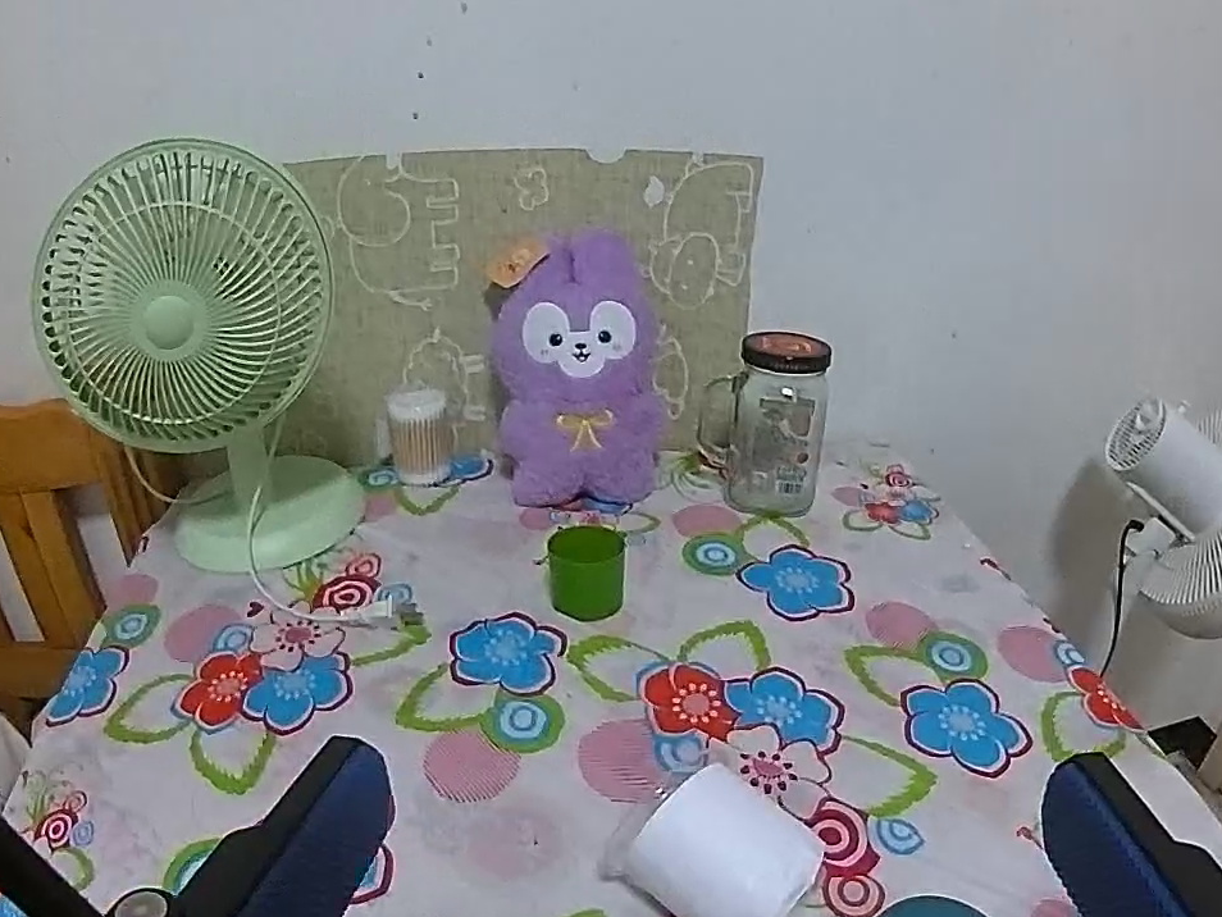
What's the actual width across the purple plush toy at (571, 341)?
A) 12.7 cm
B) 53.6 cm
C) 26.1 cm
A
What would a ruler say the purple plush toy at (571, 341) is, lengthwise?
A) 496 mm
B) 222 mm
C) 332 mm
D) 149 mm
B
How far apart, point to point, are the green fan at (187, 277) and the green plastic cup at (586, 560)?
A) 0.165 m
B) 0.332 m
B
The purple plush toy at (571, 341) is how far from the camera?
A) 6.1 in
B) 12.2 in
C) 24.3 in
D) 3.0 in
C
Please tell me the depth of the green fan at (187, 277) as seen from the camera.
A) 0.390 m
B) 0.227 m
A
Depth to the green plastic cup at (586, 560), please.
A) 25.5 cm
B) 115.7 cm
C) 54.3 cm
C
